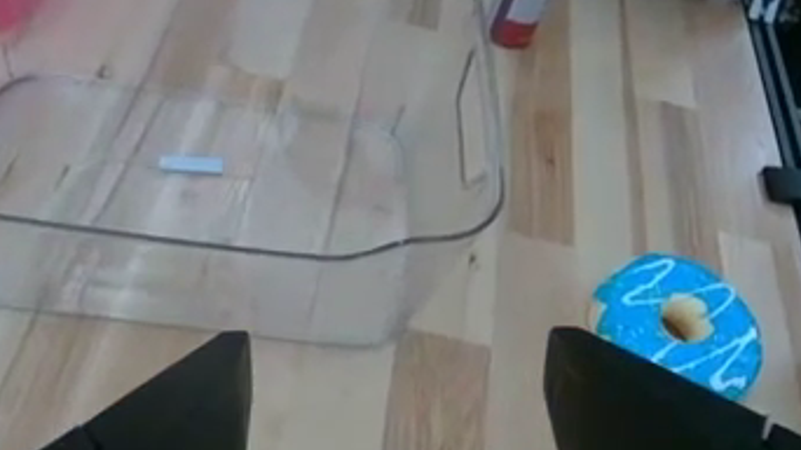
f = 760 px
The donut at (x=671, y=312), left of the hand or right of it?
right
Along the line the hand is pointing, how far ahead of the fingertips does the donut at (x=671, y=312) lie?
~9.5 inches
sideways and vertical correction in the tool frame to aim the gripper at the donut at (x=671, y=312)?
right by 6.0 inches, down by 4.3 inches
